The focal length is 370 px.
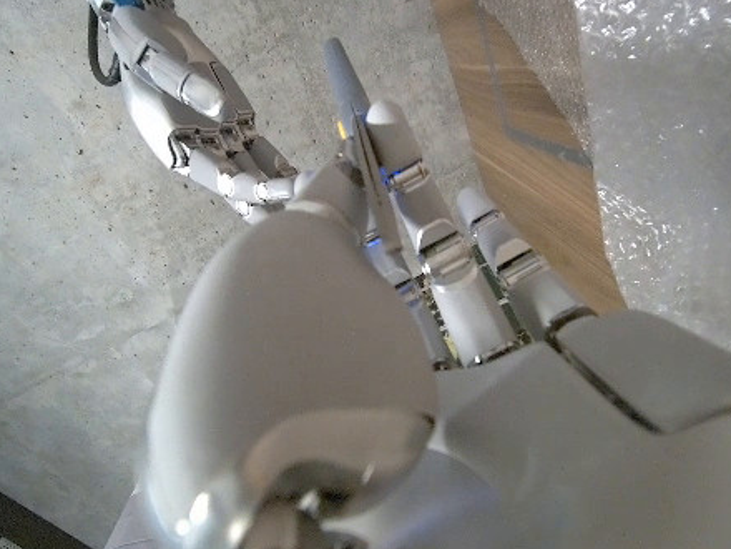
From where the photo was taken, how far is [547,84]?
15.29 inches

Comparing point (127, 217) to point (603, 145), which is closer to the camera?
point (603, 145)

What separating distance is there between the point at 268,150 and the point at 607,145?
26.1 cm

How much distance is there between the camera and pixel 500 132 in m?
0.585

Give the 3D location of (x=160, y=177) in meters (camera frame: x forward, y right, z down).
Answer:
(0.787, -0.419, -0.183)

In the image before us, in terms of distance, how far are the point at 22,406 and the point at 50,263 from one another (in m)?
0.410

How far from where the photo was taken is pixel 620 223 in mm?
264

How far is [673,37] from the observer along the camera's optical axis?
17.7 cm

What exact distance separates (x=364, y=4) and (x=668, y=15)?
2.051 ft

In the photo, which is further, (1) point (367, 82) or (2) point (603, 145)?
(1) point (367, 82)

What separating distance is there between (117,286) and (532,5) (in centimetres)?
93.6

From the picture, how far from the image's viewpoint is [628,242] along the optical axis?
0.861 ft

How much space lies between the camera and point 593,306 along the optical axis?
505mm

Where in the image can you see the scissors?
(341, 93)

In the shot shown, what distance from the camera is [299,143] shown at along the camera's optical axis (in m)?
0.775

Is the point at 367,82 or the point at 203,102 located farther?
the point at 367,82

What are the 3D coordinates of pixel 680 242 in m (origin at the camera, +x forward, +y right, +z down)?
(0.222, 0.200, -0.019)

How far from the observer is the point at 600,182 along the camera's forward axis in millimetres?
264
